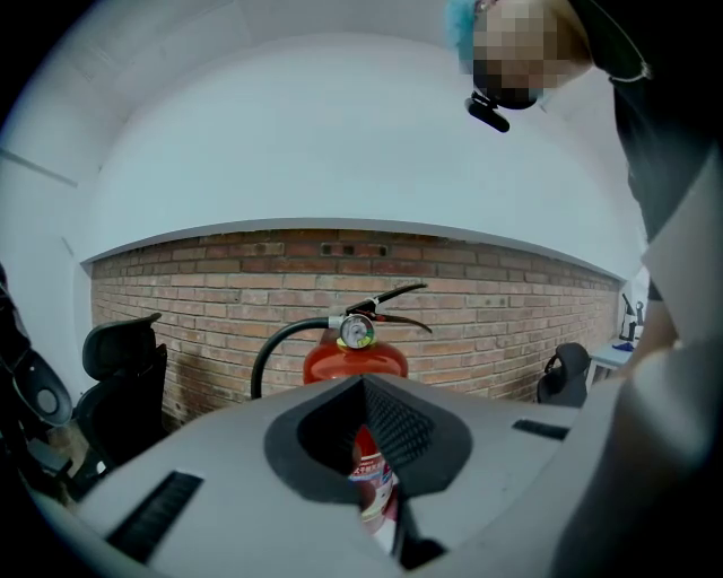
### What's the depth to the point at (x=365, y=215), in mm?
about 441 mm

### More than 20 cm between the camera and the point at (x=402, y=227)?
yes

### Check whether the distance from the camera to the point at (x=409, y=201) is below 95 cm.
yes

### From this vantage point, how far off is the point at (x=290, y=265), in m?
about 0.572 m

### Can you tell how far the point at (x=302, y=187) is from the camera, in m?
about 0.428 m

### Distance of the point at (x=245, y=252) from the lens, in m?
about 0.563 m

